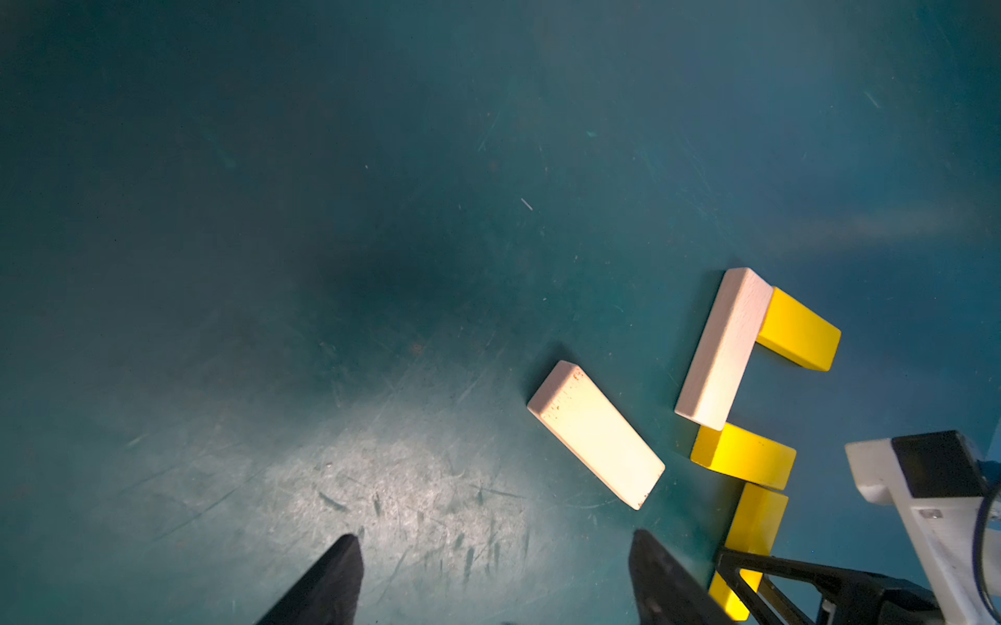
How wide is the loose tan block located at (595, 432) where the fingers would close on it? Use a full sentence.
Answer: The breadth of the loose tan block located at (595, 432) is about 2.9 centimeters.
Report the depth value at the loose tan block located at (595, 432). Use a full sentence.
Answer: Seen from the camera, the loose tan block located at (595, 432) lies at a depth of 17.2 centimeters.
